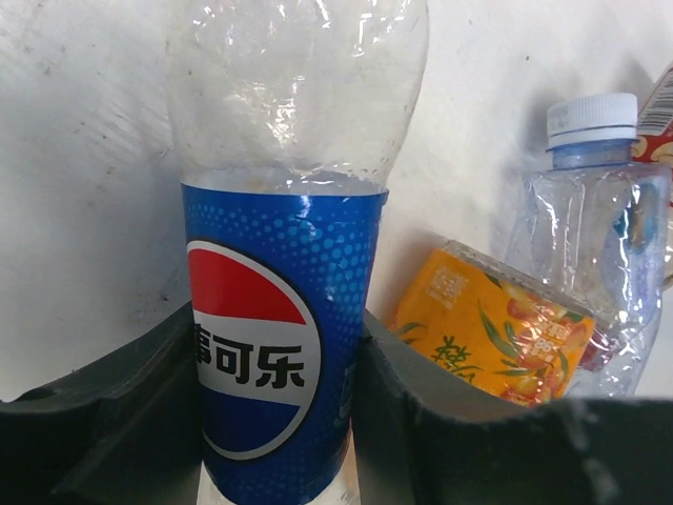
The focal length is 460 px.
Estimate the true distance between the spot at pixel (222,179) and the spot at pixel (664,469). Report lengths in millimeters. 82 millimetres
For this image, determine the depth of the spot at pixel (179,436). Report lengths in millimeters. 100 millimetres
Tell me the distance between the camera and the spot at pixel (222,179). Report lengths in millimeters. 94 millimetres
What is the depth separation between the spot at pixel (664,469) and the spot at pixel (8,359), the farther of the two? Report lengths in millimeters. 89 millimetres
Work out how far the spot at pixel (374,306) is from the camera's viewpoint. Report lengths in millimeters. 190 millimetres
How far does the camera sit from the spot at pixel (562,206)? Report lengths in millimeters. 192 millimetres
